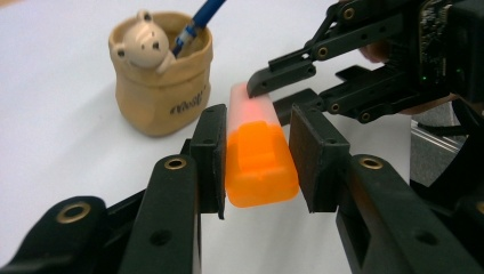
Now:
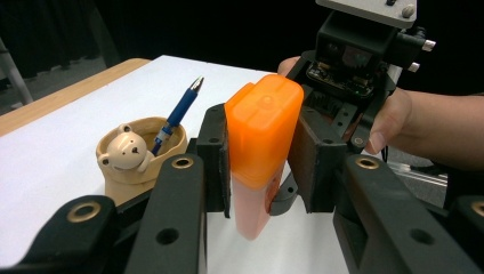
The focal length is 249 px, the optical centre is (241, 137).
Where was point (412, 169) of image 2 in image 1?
[419, 126]
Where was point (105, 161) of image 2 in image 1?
[121, 53]
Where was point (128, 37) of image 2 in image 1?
out of view
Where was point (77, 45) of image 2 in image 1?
out of view
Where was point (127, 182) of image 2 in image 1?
[143, 82]
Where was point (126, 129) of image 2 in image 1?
[146, 18]
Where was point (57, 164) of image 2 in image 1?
[65, 51]
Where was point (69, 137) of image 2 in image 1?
[77, 23]
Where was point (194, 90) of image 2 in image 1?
out of view
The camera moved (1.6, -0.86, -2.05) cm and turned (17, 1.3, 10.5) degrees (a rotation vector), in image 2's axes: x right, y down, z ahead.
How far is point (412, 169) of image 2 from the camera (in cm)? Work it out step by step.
Same point in image 1: (419, 126)
Lens distortion: small
Corrected for the turn = (419, 126) rotated by (-17, -1.3, -10.5) degrees = (414, 168)
Shift in x = 414 − 412 = 2 px, too small to triangulate
Depth ≈ 123.8 cm
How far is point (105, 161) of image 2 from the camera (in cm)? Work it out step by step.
Same point in image 1: (121, 53)
Lens distortion: small
Corrected for the turn = (121, 53) rotated by (-17, -1.3, -10.5) degrees = (113, 152)
Shift in y = 152 − 161 = -9 px, too small to triangulate
Depth ≈ 17.8 cm
